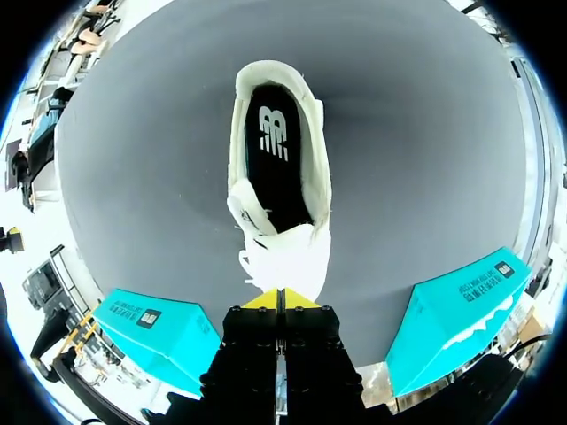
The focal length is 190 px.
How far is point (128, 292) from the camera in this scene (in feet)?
1.181

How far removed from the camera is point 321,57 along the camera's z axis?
6.72 inches

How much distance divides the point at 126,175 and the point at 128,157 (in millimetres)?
36

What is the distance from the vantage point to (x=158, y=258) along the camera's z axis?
0.303 metres

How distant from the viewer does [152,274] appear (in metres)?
0.322

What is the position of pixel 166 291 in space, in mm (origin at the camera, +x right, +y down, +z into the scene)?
(-253, 165, 333)

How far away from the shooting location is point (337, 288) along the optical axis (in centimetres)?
27.8

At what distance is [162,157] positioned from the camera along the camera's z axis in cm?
23.5

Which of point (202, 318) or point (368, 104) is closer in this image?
point (368, 104)

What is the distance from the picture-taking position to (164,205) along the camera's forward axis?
26.2cm

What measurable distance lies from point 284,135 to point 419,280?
1.084 ft

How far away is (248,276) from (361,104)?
0.976ft

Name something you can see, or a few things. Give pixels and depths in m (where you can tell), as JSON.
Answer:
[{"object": "shoe", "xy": [310, 257]}, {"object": "black insole", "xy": [274, 158], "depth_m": 0.188}]

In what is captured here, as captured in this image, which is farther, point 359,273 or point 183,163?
point 359,273

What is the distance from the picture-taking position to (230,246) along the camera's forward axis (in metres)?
0.271

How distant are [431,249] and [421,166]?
5.69 inches

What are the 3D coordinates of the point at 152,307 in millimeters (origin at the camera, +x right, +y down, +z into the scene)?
(-292, 205, 312)

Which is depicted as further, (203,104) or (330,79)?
(203,104)
